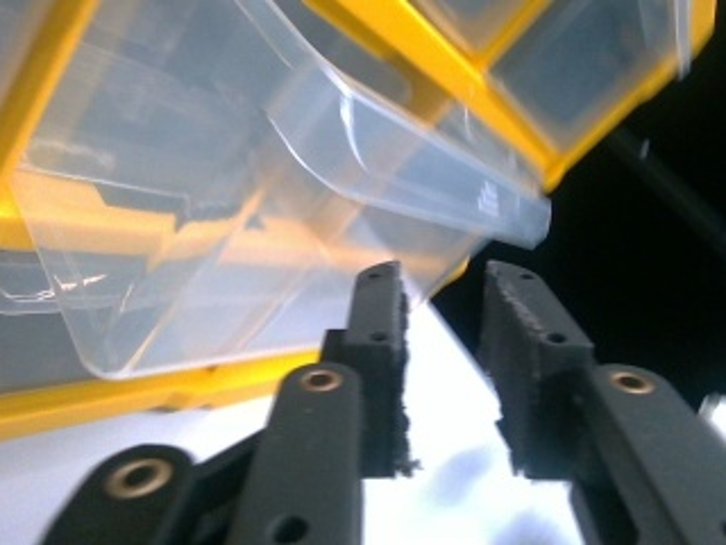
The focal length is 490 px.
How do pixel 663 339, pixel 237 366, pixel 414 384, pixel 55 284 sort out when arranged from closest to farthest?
1. pixel 55 284
2. pixel 237 366
3. pixel 414 384
4. pixel 663 339

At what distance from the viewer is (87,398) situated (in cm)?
20.9

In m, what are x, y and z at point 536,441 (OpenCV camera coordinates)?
(0.029, 0.028, 0.079)

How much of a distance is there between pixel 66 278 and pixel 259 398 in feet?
0.584

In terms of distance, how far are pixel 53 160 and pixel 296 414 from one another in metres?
0.099

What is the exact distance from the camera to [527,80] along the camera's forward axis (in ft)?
0.653

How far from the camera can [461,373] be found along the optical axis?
0.486 m

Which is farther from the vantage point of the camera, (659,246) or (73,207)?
(659,246)

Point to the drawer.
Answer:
(262, 205)

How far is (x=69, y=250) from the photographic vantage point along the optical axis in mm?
139

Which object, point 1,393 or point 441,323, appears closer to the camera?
point 1,393

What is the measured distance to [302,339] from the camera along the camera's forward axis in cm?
24.8

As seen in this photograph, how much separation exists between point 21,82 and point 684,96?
1.719 metres

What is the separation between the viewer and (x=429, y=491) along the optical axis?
0.342m

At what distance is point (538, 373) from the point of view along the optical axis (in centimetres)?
7.7

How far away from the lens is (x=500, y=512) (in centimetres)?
37.6

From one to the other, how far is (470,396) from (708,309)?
3.688ft

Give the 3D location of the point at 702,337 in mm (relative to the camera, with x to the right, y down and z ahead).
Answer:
(907, 173, 1241)
